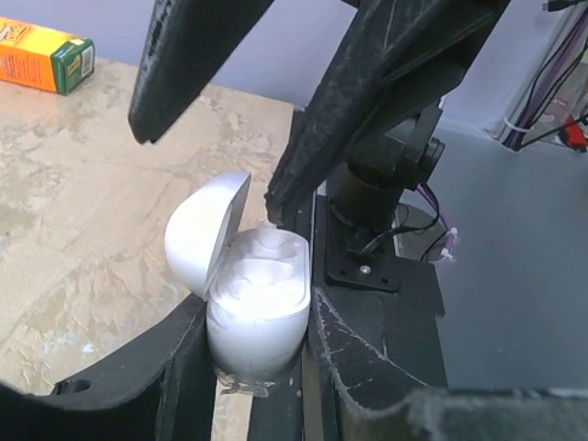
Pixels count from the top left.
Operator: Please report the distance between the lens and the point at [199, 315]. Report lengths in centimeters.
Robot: The point at [199, 315] sits about 11.3 centimeters away.
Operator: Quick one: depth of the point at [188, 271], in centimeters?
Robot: It's about 10.6 centimeters away.
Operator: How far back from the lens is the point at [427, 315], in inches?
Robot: Estimated at 16.6 inches.
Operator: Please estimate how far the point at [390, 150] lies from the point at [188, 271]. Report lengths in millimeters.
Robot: I get 321 millimeters.
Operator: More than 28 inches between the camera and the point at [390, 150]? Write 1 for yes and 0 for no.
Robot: 0
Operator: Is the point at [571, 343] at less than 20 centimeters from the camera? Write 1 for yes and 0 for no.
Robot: 0
